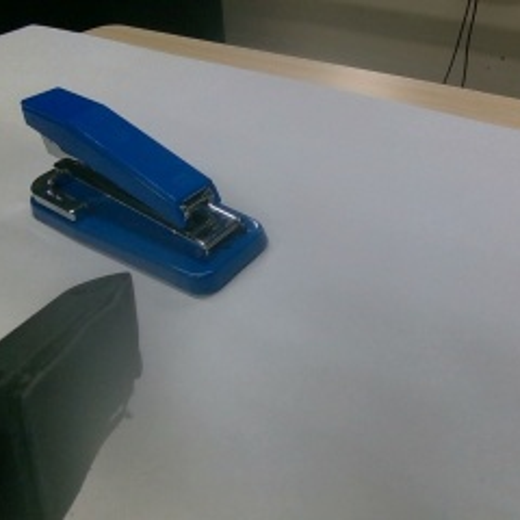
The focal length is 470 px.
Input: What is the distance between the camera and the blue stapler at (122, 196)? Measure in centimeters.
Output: In this image, the depth of the blue stapler at (122, 196) is roughly 22.6 centimeters.
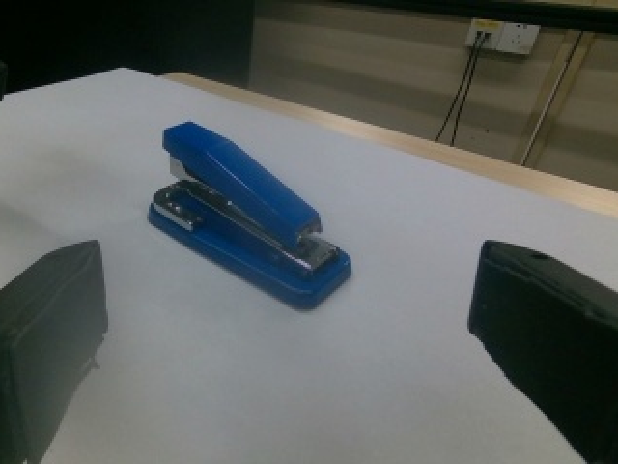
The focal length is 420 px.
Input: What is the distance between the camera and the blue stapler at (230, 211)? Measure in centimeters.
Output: In this image, the depth of the blue stapler at (230, 211) is roughly 24.9 centimeters.
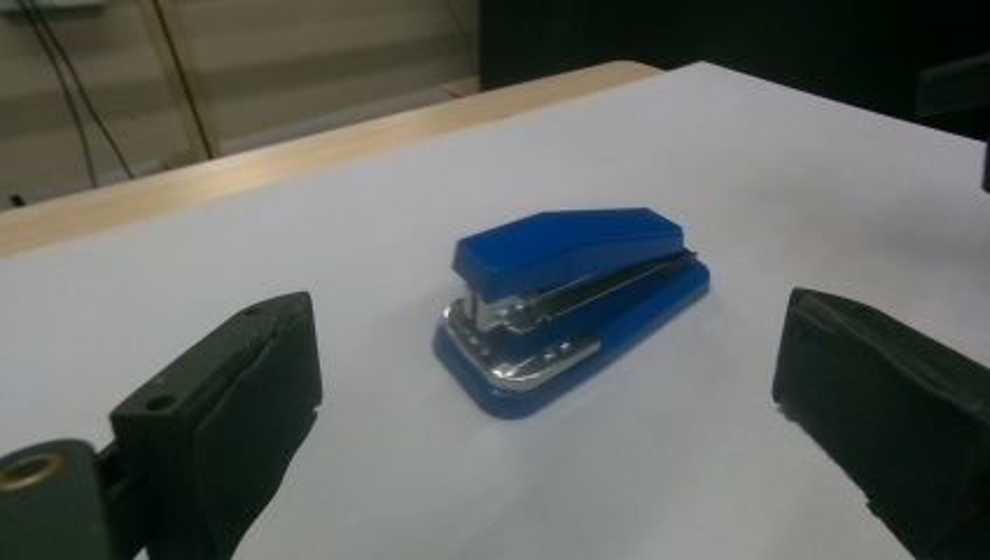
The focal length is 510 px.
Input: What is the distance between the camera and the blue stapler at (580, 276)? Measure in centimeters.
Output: In this image, the depth of the blue stapler at (580, 276) is roughly 19.4 centimeters.
